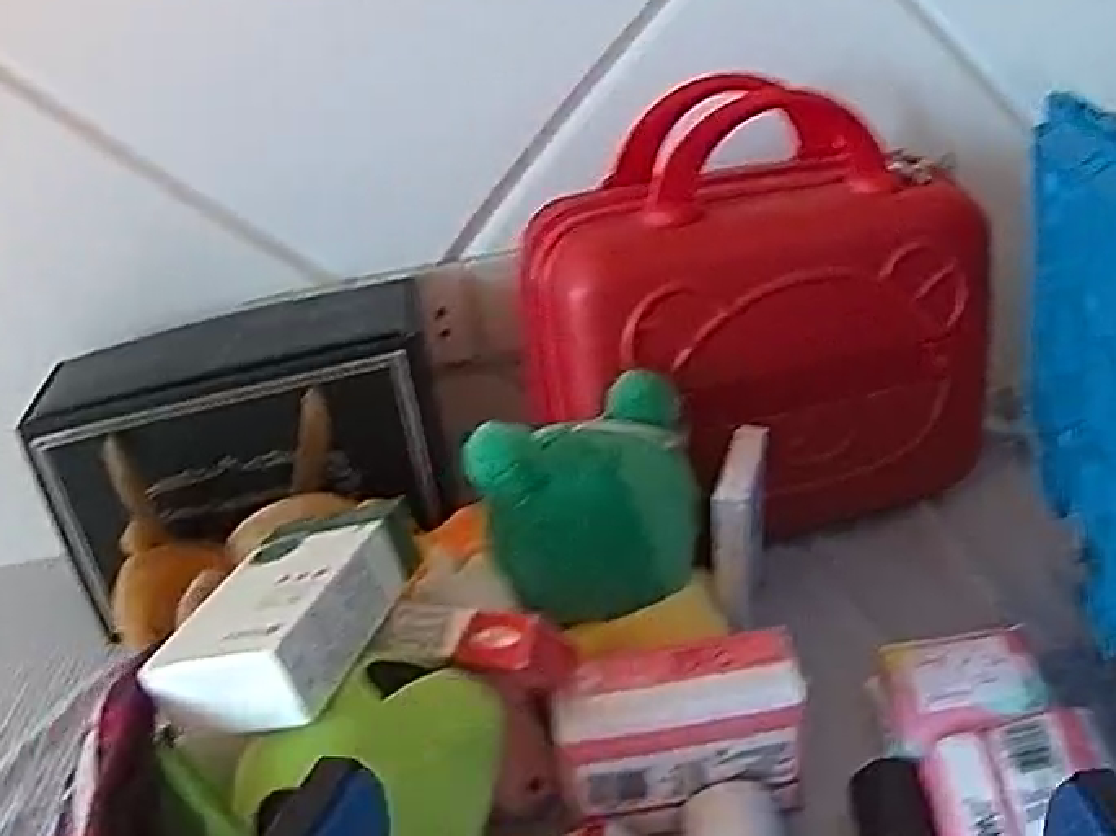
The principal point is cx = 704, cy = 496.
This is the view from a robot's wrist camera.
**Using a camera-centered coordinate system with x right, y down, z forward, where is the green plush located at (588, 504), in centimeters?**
(-5.5, -0.3, 48.0)

